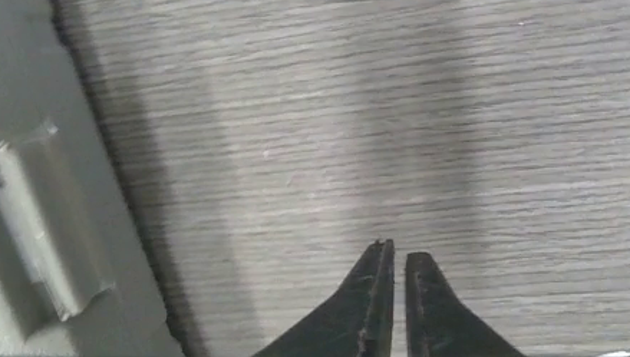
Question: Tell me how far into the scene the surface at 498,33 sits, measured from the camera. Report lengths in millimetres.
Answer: 148 mm

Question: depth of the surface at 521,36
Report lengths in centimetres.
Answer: 14.6 cm

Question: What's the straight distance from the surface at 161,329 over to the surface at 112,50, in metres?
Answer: 0.079 m

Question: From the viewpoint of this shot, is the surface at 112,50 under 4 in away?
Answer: no

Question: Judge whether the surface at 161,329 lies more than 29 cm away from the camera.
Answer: no

